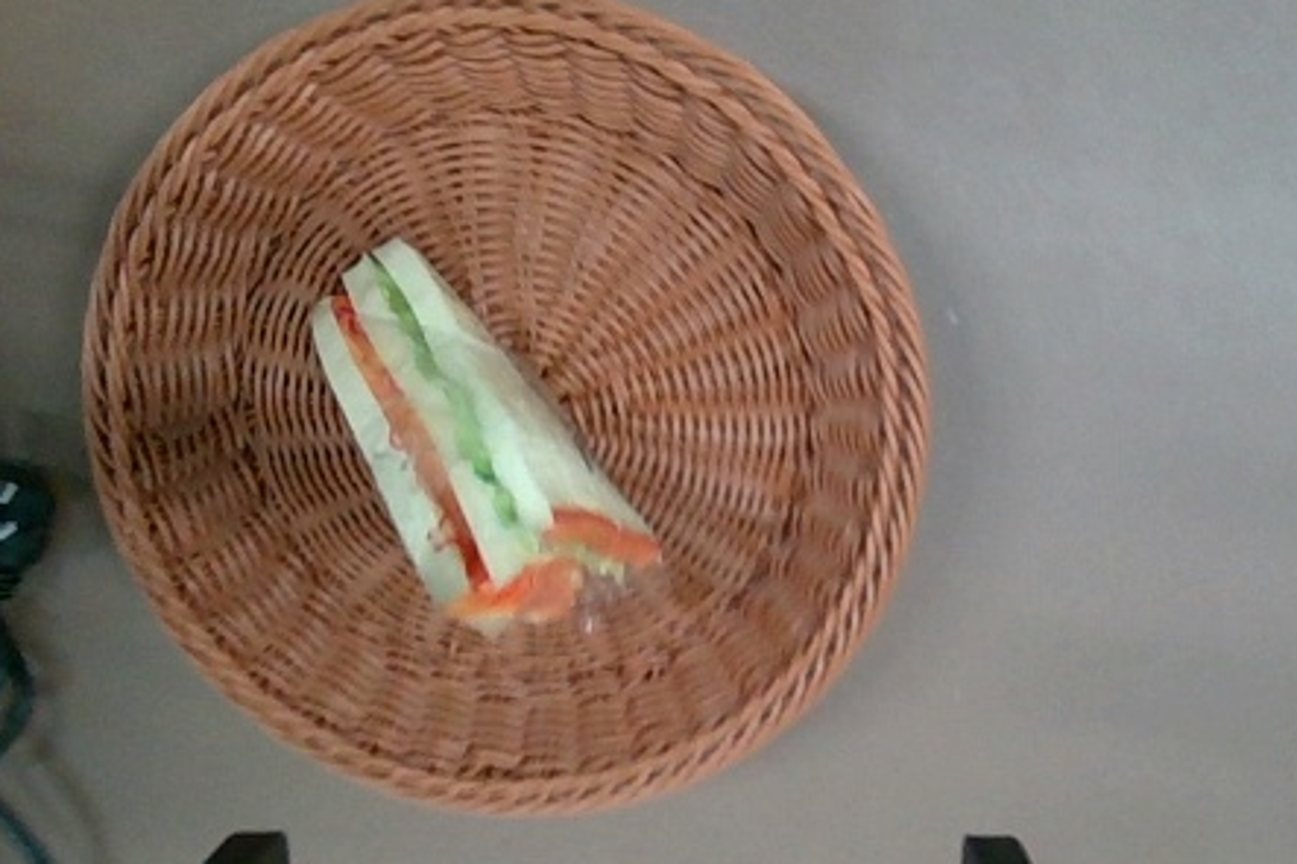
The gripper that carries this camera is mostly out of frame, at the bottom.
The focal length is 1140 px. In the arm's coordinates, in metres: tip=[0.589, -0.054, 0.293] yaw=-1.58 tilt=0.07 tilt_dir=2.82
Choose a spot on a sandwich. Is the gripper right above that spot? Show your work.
Sandwich: pixel (472, 475)
Going straight down, the gripper lands at: (699, 453)
Offset right in the image ≈ -0.064 m
Offset up in the image ≈ 0.013 m
Image right, in the arm's axes = (cos(yaw), sin(yaw)) = (cos(-1.58), sin(-1.58)) = (-0.009, -1.000)
Image up, in the arm's axes = (-sin(yaw), cos(yaw)) = (1.000, -0.009)
Move = offset right × image right + offset up × image up = -0.064 × (-0.009, -1.000) + 0.013 × (1.000, -0.009) = (0.014, 0.064) m
Target = tip + move = (0.589, -0.054) + (0.014, 0.064) = (0.603, 0.010) m
Length of the move = √(0.014² + 0.064²) = 0.066 m
Lined up (within 0.02 m)? 0.066 ≥ 0.02, so no
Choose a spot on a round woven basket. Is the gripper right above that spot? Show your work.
Round woven basket: pixel (276, 153)
Going straight down, the gripper lands at: (699, 453)
Offset right in the image ≈ -0.143 m
Offset up in the image ≈ 0.111 m
Image right, in the arm's axes = (cos(yaw), sin(yaw)) = (cos(-1.58), sin(-1.58)) = (-0.009, -1.000)
Image up, in the arm's axes = (-sin(yaw), cos(yaw)) = (1.000, -0.009)
Move = offset right × image right + offset up × image up = -0.143 × (-0.009, -1.000) + 0.111 × (1.000, -0.009) = (0.112, 0.142) m
Target = tip + move = (0.589, -0.054) + (0.112, 0.142) = (0.701, 0.088) m
Length of the move = √(0.112² + 0.142²) = 0.181 m
Lined up (within 0.02 m)? 0.181 ≥ 0.02, so no
